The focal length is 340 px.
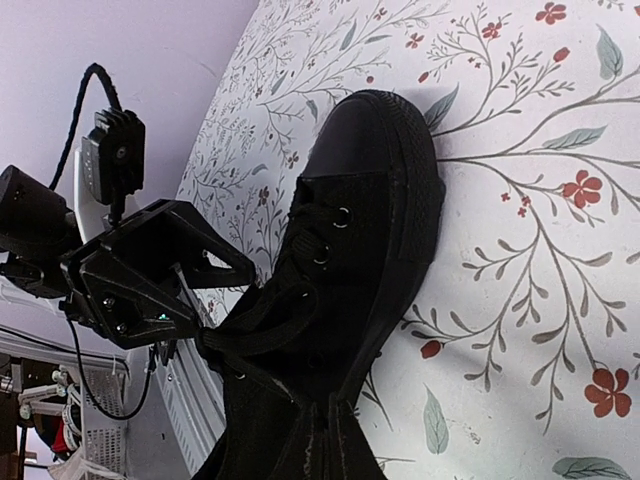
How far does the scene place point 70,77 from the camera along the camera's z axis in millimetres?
462

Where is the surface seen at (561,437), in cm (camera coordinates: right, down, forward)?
(8.4, 7.0, 8.5)

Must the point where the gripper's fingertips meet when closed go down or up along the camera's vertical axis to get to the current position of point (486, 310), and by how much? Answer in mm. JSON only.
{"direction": "up", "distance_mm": 23}

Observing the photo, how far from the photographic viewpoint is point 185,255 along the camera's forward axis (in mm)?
237

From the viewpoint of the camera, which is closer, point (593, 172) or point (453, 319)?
point (593, 172)

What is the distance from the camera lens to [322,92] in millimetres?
263

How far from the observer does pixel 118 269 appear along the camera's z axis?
171 millimetres

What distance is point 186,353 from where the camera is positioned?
0.361 metres

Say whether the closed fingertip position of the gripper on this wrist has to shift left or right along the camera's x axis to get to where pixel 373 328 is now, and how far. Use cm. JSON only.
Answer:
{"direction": "right", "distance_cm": 2.1}

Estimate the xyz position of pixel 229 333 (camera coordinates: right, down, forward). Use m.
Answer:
(-0.039, 0.041, 0.138)

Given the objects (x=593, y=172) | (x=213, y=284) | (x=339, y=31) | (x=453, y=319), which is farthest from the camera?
(x=339, y=31)

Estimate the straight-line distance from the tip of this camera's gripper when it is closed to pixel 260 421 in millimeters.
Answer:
56

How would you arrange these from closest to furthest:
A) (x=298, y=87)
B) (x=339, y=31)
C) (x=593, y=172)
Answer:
1. (x=593, y=172)
2. (x=339, y=31)
3. (x=298, y=87)

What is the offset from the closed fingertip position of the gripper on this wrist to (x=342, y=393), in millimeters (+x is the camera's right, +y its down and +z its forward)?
(8, 18, 51)

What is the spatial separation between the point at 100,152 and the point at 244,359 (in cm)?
13.5

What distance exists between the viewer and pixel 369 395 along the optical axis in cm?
15.7

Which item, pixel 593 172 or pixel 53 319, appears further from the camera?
pixel 53 319

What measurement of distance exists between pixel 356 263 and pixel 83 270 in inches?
6.05

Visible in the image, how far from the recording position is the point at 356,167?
140mm

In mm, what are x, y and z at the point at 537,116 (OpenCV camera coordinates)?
(93, -52, 121)

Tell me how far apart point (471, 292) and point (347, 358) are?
2.32 inches

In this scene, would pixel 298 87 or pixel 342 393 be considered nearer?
pixel 342 393

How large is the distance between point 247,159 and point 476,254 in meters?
0.272

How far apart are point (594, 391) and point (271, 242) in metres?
0.231

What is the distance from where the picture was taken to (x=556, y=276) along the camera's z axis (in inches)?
4.10

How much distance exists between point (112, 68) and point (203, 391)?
58.0 centimetres

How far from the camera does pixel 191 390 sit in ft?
1.083
